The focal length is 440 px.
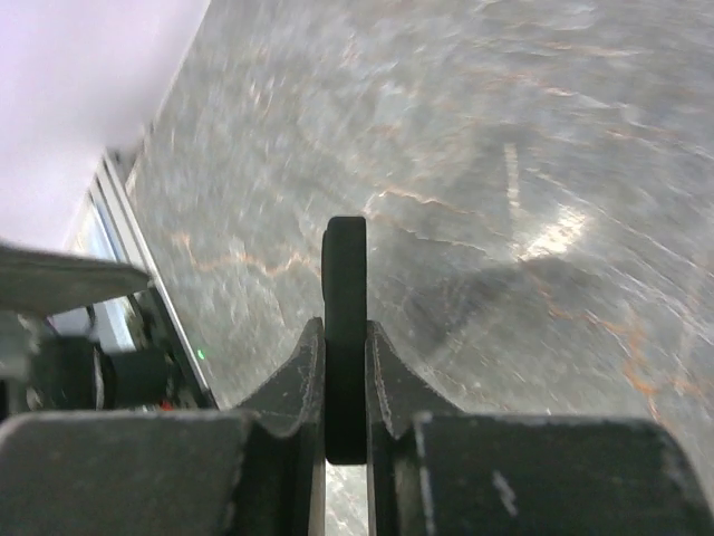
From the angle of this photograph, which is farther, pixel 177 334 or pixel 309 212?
pixel 177 334

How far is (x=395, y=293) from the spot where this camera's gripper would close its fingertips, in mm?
138

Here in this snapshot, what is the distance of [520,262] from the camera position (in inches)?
9.18

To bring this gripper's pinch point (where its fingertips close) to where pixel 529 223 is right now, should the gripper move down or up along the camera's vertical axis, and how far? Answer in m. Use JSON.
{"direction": "up", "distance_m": 0.045}

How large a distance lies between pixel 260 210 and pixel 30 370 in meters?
0.216

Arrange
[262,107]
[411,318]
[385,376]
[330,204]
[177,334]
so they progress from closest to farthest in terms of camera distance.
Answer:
[385,376] < [411,318] < [330,204] < [262,107] < [177,334]

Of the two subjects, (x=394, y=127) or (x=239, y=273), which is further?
(x=239, y=273)

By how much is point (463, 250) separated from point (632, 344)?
0.096m

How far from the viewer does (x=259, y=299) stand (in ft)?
1.215

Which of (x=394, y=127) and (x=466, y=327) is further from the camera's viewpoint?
(x=394, y=127)

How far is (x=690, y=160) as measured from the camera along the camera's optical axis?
0.188 meters

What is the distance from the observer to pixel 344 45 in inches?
12.42

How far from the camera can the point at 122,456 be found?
3.2cm

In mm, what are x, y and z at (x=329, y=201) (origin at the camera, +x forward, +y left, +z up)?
(322, 19, 49)

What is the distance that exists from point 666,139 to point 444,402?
187mm

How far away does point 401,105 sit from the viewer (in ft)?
0.930

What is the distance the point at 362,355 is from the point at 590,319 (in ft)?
0.483

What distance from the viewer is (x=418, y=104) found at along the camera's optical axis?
0.902ft

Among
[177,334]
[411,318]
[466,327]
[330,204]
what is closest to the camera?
[466,327]

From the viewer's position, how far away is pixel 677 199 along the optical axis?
0.190m

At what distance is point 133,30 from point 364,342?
0.523 meters

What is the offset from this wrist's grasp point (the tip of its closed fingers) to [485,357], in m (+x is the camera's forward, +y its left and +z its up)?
(0.095, -0.075, -0.029)

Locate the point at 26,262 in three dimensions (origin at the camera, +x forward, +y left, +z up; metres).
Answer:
(0.149, 0.114, 0.002)

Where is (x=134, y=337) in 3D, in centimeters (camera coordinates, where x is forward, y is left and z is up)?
(49.8, 25.3, -7.9)

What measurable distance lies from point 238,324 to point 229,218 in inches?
3.83

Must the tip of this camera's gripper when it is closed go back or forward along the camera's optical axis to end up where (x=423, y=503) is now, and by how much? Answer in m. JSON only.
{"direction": "back", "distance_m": 0.116}

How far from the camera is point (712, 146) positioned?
0.183 meters
